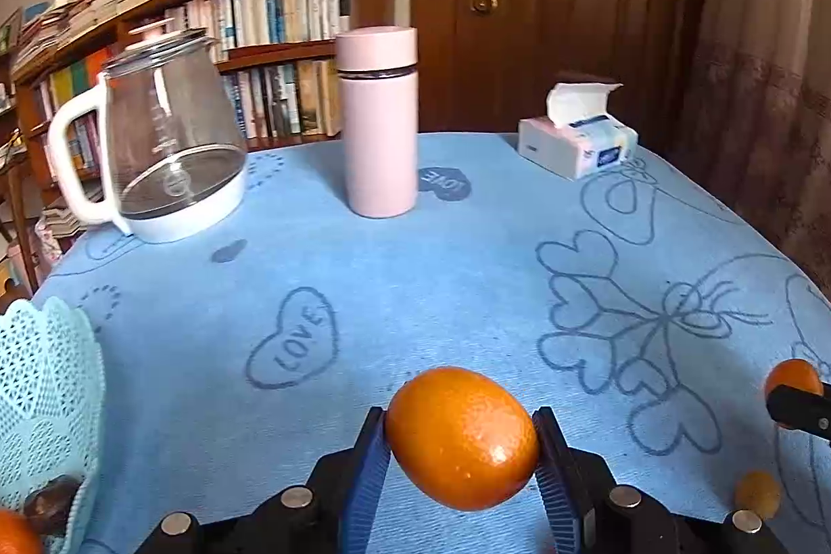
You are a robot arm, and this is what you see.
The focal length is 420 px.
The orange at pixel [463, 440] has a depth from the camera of 9.9 centimetres.
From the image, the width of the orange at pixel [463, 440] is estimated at 4.2 centimetres.
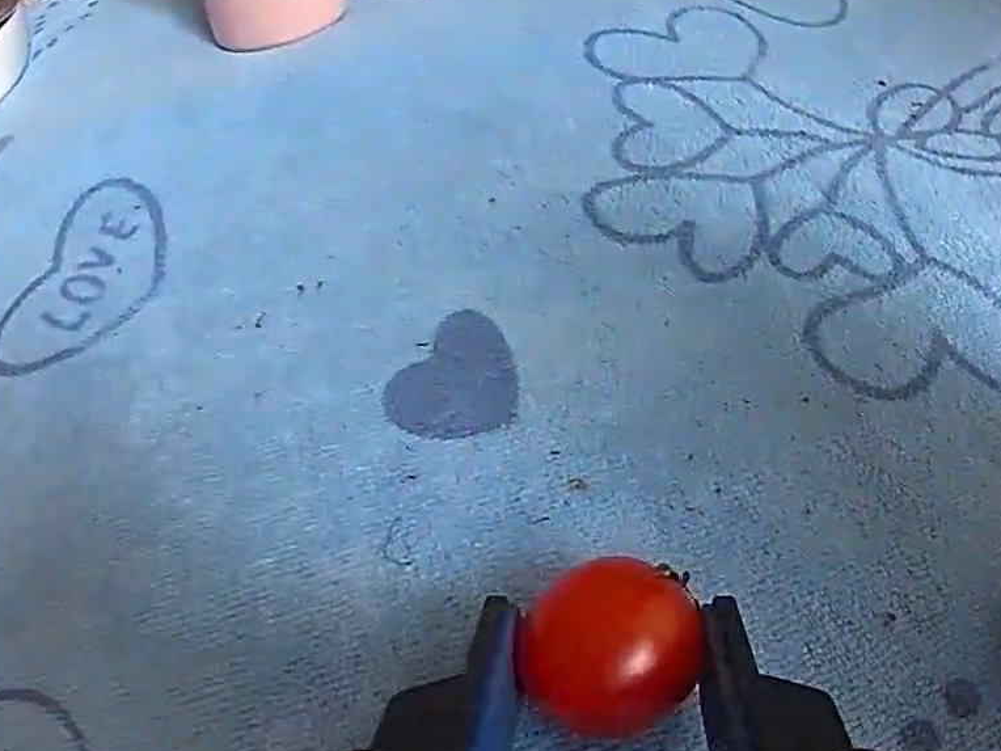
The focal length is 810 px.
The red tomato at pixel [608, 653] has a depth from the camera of 10.6 centimetres.
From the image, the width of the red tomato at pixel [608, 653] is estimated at 2.5 centimetres.
